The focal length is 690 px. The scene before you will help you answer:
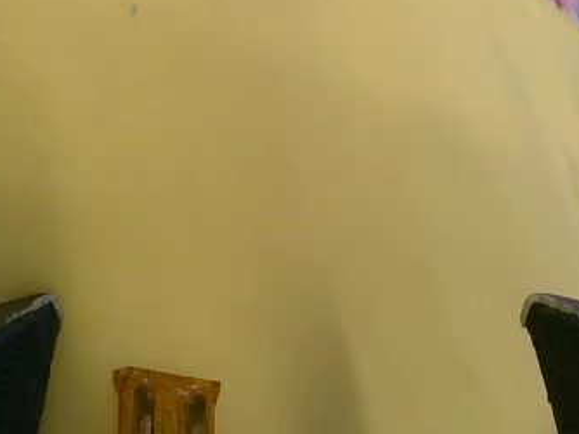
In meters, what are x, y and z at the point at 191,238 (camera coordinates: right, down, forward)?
(-0.018, 0.004, 0.124)

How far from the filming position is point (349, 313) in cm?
15.3

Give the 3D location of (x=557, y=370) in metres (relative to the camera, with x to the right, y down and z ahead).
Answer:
(0.035, 0.020, 0.094)

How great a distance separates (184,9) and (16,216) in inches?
2.84

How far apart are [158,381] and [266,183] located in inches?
2.29

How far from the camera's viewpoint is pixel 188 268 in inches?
4.76

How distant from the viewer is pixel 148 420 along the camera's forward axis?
9.9 cm

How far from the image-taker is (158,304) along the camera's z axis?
0.112 meters

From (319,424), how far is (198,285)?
36 mm

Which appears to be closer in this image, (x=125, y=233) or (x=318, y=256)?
(x=125, y=233)

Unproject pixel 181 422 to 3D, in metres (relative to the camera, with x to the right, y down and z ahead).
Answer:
(-0.017, 0.032, 0.104)

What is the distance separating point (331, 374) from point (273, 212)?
36mm

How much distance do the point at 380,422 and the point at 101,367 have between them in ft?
0.223

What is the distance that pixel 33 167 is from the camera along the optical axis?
0.342 feet

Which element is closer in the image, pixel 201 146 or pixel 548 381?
pixel 548 381

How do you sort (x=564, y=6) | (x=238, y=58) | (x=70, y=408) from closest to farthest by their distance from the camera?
(x=70, y=408) → (x=238, y=58) → (x=564, y=6)

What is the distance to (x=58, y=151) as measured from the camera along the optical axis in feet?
0.358

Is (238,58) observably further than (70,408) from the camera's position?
Yes

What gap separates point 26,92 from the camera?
10.9cm

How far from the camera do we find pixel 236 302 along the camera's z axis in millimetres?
126

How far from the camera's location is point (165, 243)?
0.119m

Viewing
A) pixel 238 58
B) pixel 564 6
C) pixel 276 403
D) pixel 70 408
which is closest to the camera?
pixel 70 408
